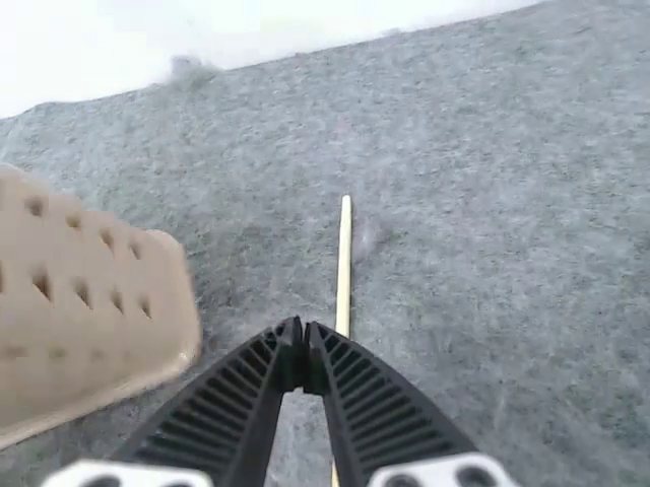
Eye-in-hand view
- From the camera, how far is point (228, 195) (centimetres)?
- I'd say 27.7 cm.
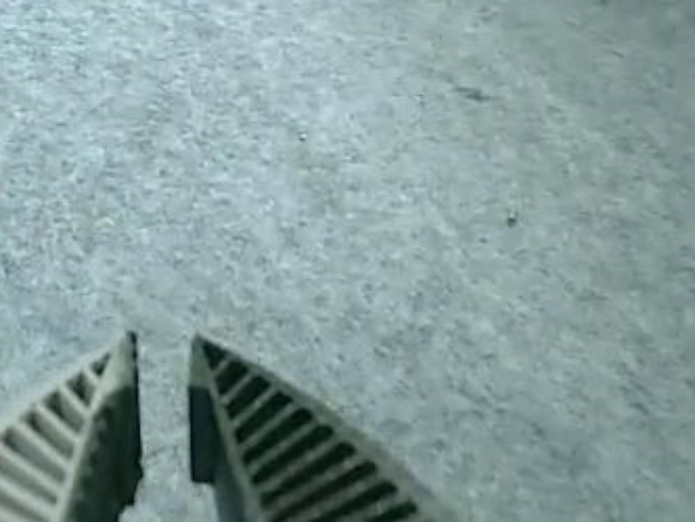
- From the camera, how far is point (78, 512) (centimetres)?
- I'd say 9.7 cm.
